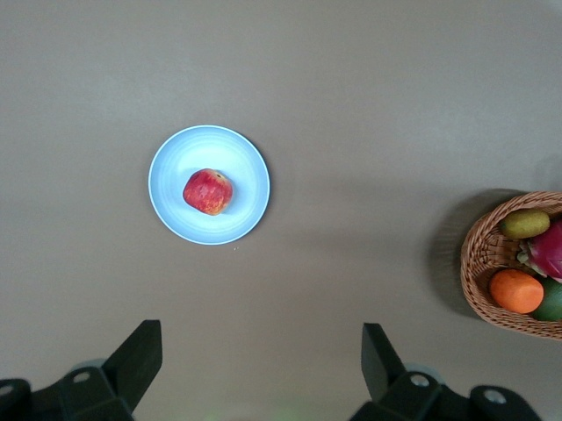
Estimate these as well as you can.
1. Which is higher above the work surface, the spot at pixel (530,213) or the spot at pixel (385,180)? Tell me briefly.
The spot at pixel (530,213) is higher.
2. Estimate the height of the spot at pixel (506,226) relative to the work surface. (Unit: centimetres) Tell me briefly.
Its height is 5.2 cm.
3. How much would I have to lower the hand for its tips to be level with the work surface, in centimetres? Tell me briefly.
The tips are 43.6 cm up.
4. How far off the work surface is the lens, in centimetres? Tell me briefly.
It's 58.4 cm up.
